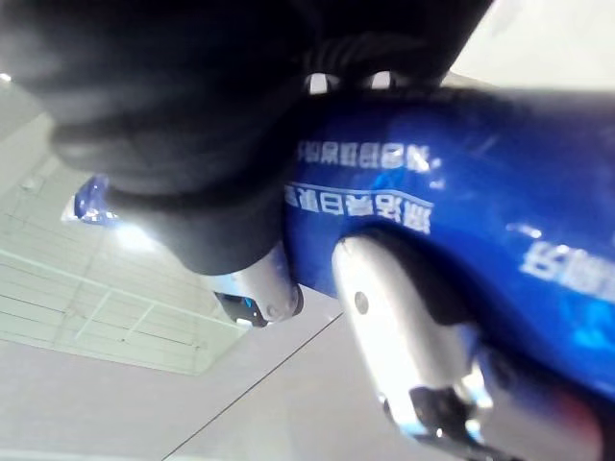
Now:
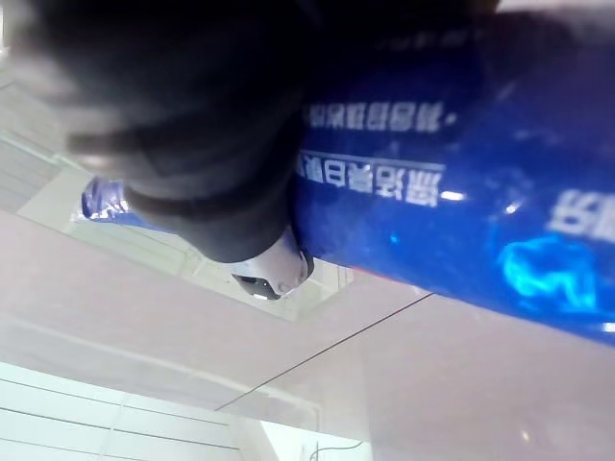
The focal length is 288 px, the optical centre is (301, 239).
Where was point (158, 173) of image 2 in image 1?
on the gripper
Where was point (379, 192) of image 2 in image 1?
moved
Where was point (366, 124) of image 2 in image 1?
moved
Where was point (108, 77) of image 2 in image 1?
on the gripper
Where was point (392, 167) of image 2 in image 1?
moved
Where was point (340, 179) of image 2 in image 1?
moved
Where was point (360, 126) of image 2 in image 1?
moved
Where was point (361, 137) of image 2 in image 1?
moved
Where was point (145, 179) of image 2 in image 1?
on the gripper
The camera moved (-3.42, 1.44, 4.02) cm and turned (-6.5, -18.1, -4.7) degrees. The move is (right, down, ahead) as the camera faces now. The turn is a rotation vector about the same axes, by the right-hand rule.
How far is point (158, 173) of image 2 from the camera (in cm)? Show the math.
In image 1: it moves with the camera, so can't triangulate
Depth ≈ 6.8 cm
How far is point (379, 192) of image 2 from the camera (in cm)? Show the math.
In image 1: it moved, so can't triangulate
Depth ≈ 8.8 cm
